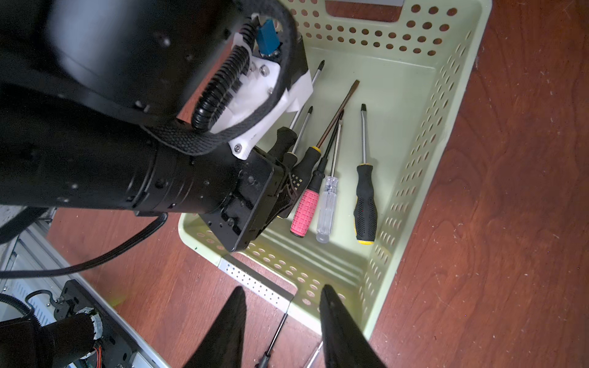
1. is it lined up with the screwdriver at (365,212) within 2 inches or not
No.
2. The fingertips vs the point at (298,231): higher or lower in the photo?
Lower.
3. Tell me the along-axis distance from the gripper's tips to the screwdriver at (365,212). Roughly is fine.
Approx. 13 centimetres.
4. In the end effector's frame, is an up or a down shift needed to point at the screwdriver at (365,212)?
Down.
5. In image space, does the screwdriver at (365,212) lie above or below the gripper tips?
Above.
